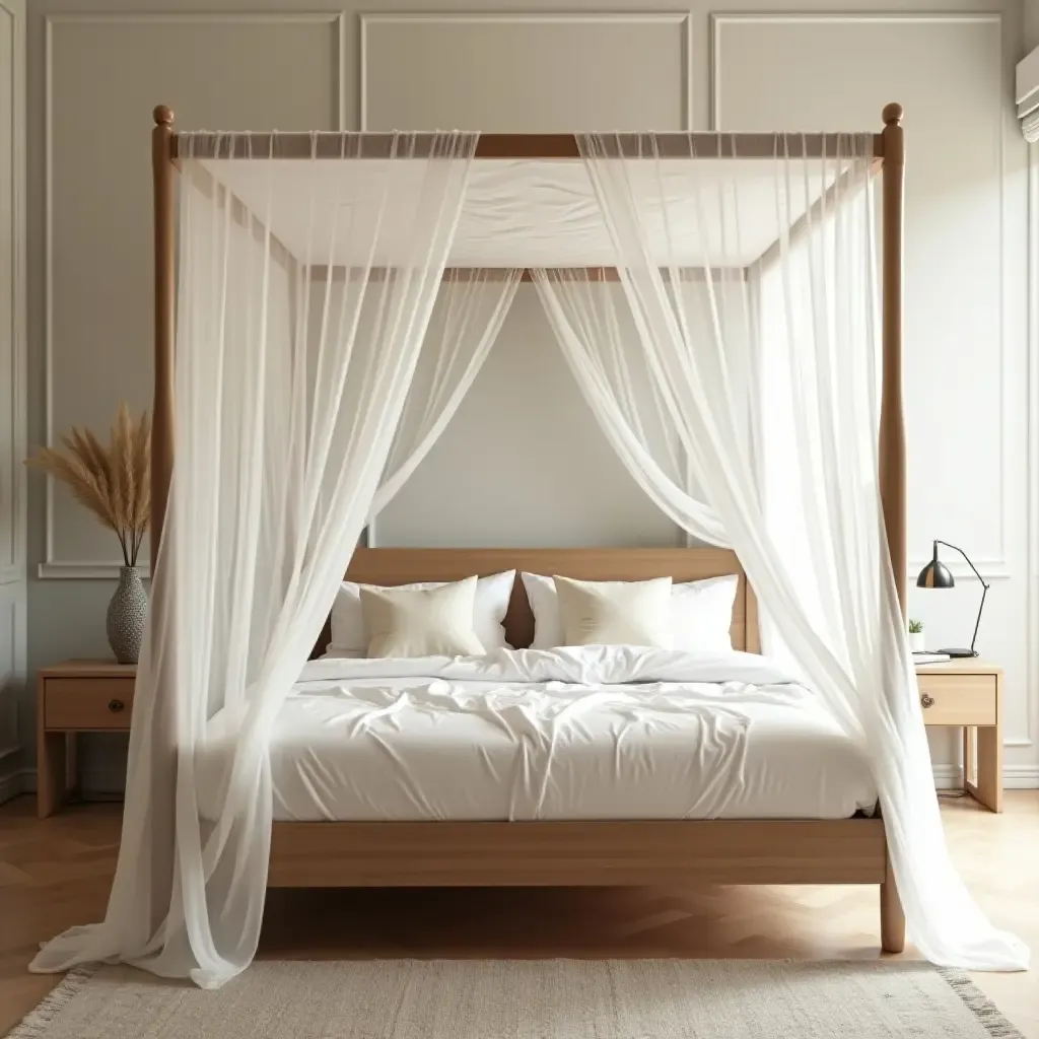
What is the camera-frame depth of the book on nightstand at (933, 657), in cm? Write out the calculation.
Edge pixels: (912, 658), (950, 657)
Physical span across the line of sight ≈ 14.6 cm
Span in the image = √((950 - 912)² + (658 - 657)²) = 38 px
Focal length ≈ 1170 px
Distance = focal length · physical span / span in the image = 1170 · 14.6 / 38 = 449.5 cm
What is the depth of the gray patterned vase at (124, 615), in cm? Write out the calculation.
Edge pixels: (132, 566), (120, 663)
Physical span across the line of sight ≈ 38.3 cm
Span in the image = √((132 - 120)² + (663 - 566)²) = 98 px
Distance = focal length · physical span / span in the image = 1170 · 38.3 / 98 = 457.3 cm
